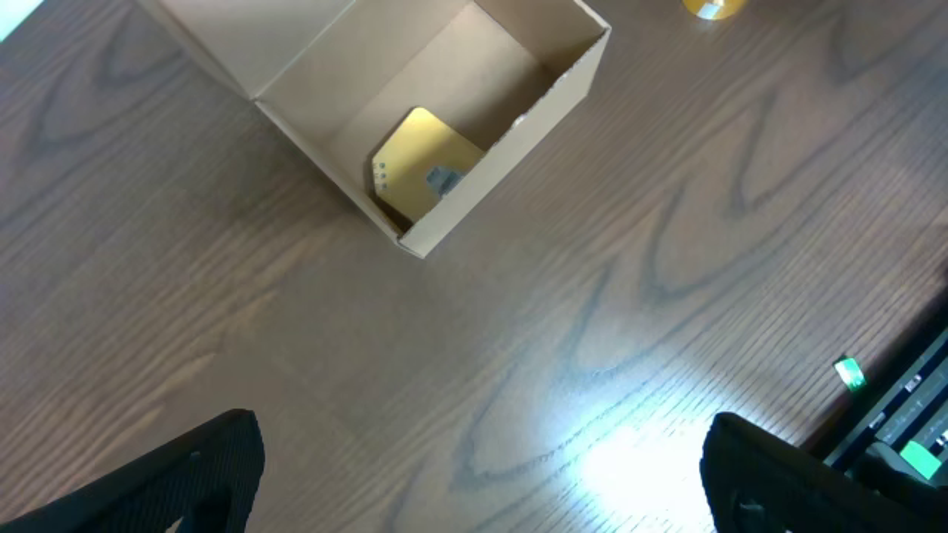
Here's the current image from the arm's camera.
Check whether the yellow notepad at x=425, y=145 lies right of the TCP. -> No
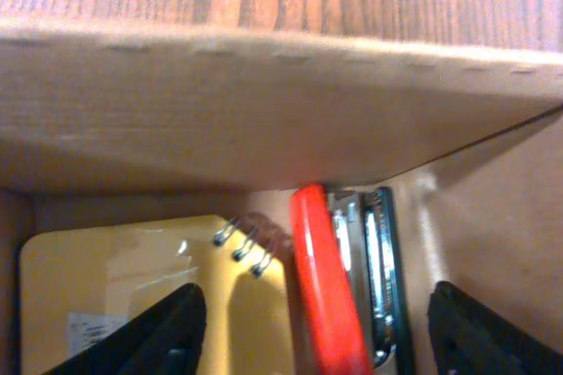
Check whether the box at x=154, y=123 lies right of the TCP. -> No
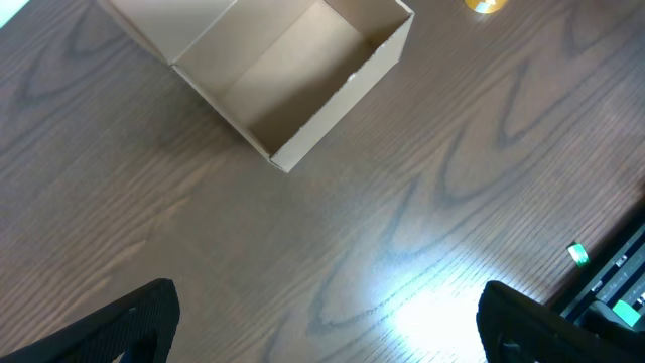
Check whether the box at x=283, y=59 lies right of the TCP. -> No
